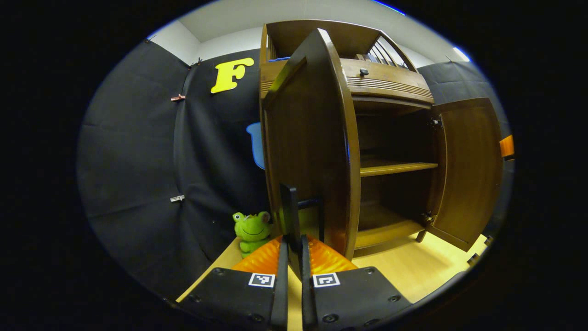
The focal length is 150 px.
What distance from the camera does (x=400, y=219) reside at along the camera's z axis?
0.478m

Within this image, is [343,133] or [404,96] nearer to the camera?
[343,133]

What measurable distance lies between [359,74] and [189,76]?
1103mm

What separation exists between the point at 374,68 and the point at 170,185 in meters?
1.094

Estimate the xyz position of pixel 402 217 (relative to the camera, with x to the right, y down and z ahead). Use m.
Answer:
(0.488, 0.251, 0.486)

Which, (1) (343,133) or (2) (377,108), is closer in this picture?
(1) (343,133)

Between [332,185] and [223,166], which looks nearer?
[332,185]

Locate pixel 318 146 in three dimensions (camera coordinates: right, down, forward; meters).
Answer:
(0.025, -0.024, 0.139)

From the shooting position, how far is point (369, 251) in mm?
428

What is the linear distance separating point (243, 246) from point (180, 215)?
1.735ft

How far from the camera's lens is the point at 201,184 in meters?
0.765

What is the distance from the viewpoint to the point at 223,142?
75.8cm

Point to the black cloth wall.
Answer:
(138, 160)

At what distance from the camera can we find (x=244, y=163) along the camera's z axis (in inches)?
30.78

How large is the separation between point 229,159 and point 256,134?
21.9cm

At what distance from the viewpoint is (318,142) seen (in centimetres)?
13.7

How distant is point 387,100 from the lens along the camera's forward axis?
0.306 metres

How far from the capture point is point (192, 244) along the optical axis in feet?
2.222

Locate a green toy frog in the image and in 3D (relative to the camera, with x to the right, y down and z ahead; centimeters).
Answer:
[251, 230], at (-14.7, 25.5, 47.2)
